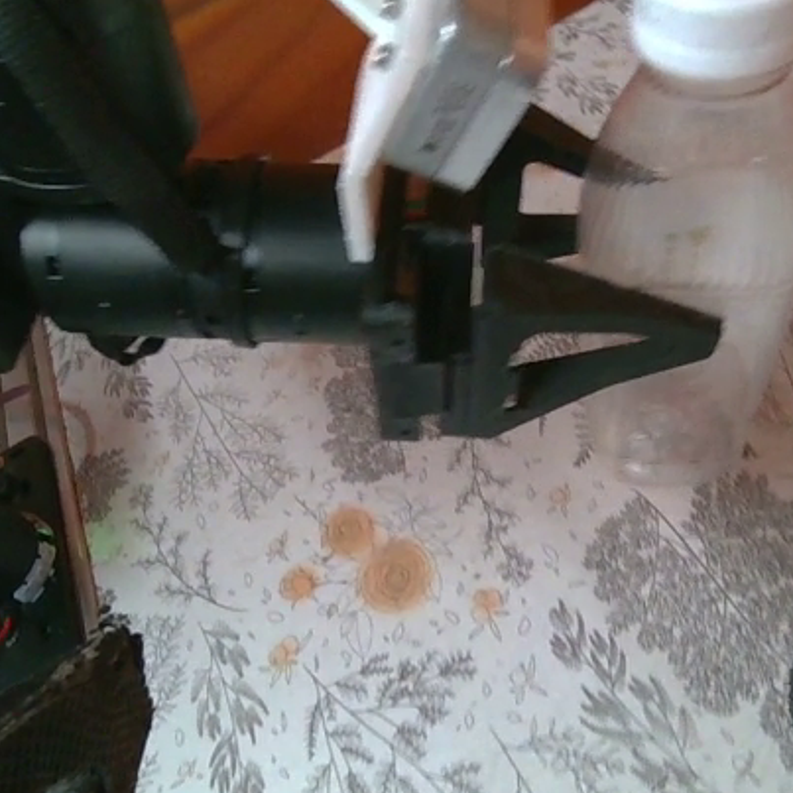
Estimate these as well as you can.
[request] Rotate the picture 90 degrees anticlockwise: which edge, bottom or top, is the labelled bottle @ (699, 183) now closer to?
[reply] top
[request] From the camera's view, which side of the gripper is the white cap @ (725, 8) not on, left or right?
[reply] left
